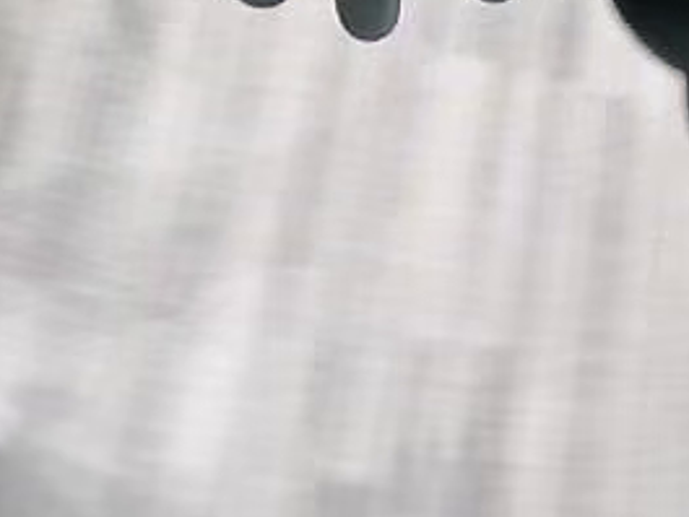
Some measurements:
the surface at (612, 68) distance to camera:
26 inches.
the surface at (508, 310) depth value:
24 inches.
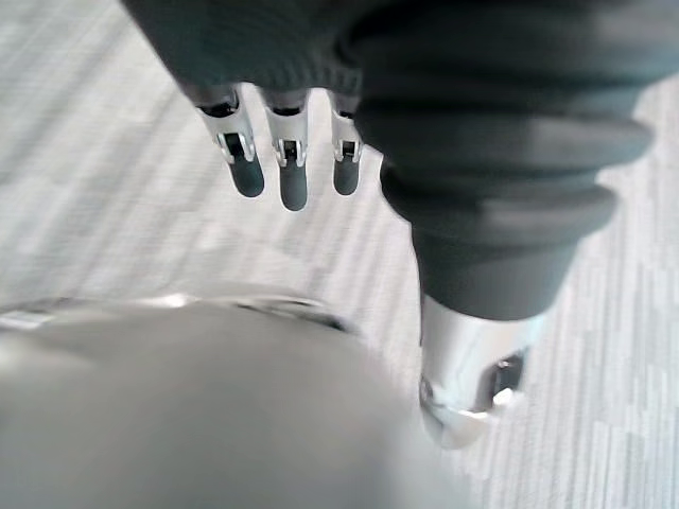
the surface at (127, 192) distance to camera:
21 inches.
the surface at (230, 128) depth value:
5 inches.
